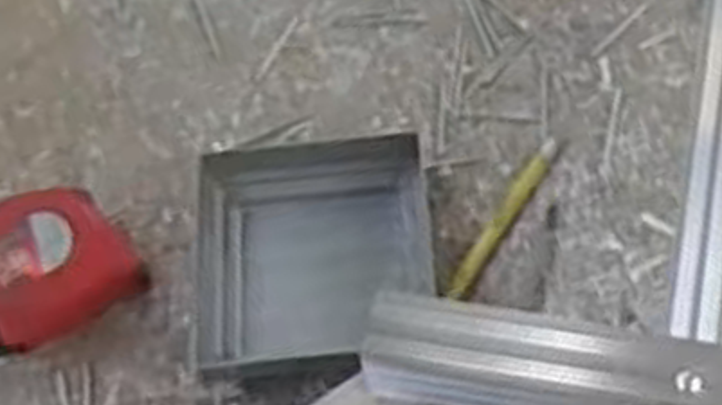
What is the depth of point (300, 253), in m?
0.599
